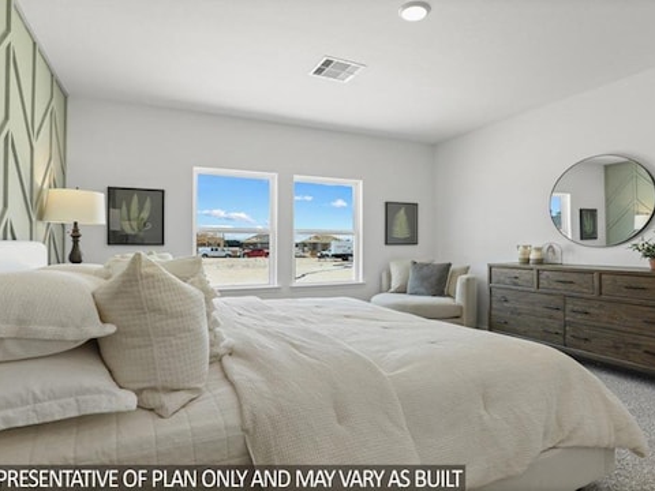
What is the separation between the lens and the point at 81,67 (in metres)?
3.32

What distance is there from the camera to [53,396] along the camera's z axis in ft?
3.26

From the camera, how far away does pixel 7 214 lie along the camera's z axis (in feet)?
8.00

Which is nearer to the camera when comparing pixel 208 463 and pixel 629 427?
pixel 208 463

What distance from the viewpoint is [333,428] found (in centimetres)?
115

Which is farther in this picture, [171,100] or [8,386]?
[171,100]

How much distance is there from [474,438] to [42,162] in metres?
3.43

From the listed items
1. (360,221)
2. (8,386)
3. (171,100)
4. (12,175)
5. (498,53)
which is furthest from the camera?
(360,221)

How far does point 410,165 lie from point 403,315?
355 centimetres

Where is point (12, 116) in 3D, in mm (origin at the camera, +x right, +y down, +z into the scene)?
(-1858, -764, 2464)

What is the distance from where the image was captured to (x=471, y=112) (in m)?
4.28

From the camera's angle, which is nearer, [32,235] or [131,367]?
[131,367]

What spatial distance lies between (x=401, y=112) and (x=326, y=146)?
3.50ft

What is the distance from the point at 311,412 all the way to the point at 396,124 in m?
4.12

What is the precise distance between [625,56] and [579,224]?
1.47 metres

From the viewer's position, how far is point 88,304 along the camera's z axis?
1141 mm

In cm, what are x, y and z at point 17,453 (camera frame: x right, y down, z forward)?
(-71, 48, 96)

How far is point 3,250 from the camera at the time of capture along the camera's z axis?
2028 millimetres

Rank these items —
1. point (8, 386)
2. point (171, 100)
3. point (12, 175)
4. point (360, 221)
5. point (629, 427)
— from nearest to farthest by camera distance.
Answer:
point (8, 386) → point (629, 427) → point (12, 175) → point (171, 100) → point (360, 221)

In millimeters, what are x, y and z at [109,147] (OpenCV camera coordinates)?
(-2133, -960, 4051)

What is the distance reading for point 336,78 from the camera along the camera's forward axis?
344 cm

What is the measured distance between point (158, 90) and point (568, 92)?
3807 millimetres

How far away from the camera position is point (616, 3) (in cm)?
235
